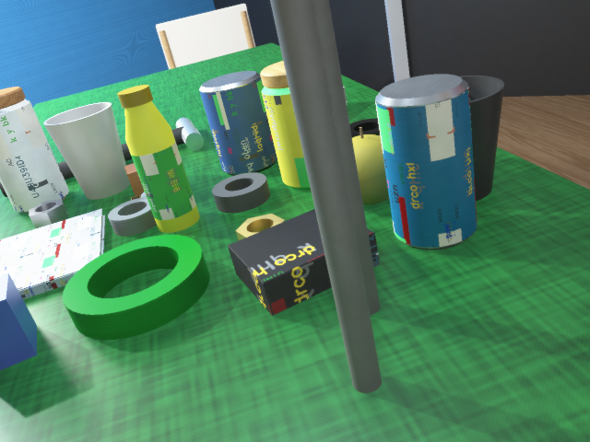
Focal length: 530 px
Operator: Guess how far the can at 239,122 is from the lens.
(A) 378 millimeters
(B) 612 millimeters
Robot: B
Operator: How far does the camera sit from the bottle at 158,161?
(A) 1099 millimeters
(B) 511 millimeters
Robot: B
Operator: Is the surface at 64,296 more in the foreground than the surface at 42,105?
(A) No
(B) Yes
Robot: B
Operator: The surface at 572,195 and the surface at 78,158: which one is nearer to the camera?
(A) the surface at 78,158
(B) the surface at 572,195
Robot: B
